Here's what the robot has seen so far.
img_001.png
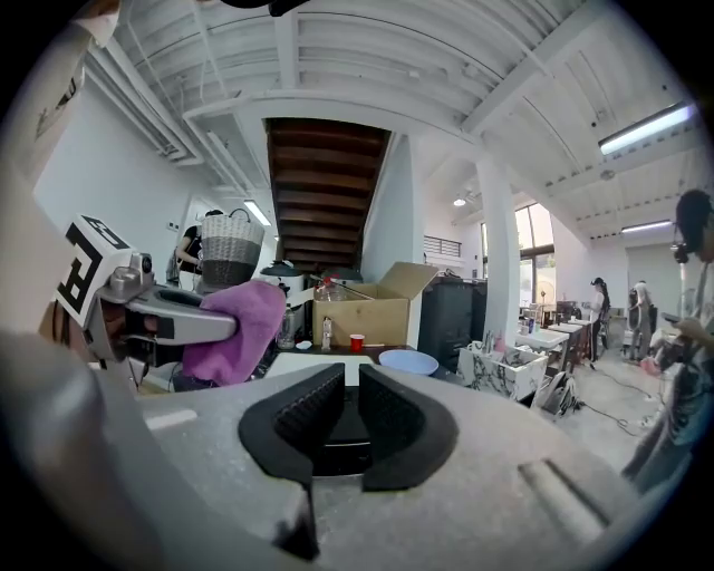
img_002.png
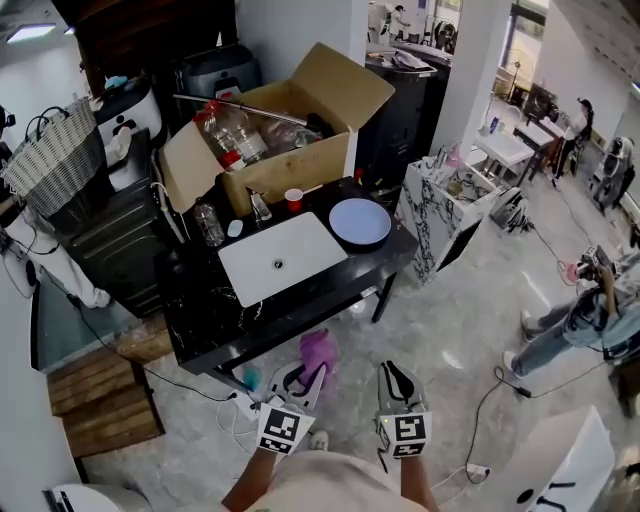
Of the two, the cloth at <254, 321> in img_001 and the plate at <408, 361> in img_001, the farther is the plate.
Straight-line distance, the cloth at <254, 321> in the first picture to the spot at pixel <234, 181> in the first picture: 9 feet.
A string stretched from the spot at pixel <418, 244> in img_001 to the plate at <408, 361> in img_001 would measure 3 feet.
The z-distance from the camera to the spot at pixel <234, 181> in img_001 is 6 feet.
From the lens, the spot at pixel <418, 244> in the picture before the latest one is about 4 feet away.
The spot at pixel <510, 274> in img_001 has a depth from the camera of 4 feet.
